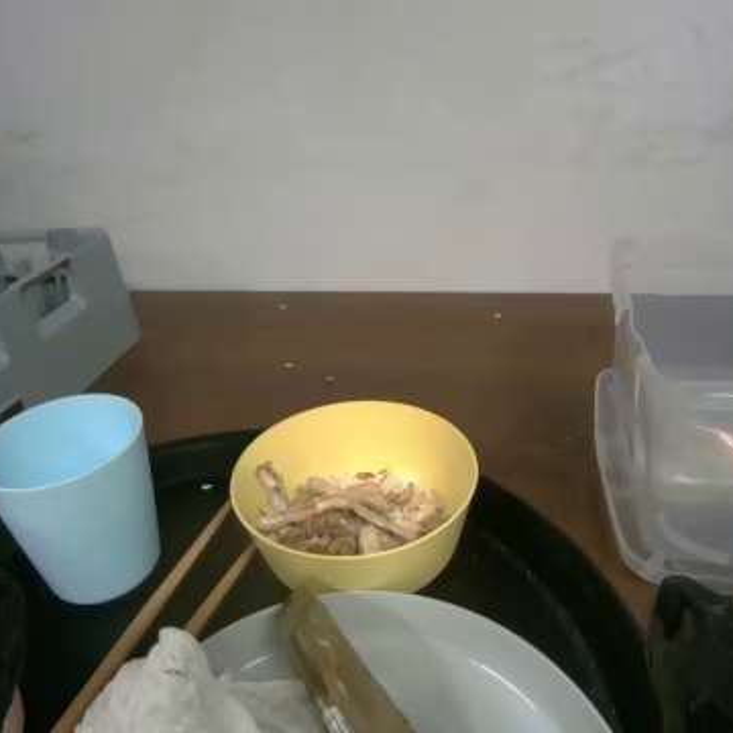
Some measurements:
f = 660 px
> The blue cup should sit in the middle of the final image. Trimming is not allowed, only adding canvas: which side, left or right?
Options: left | right
left
> When adding a border on one side to centre the blue cup, which side is left without a border, left or right?
Options: left | right
right
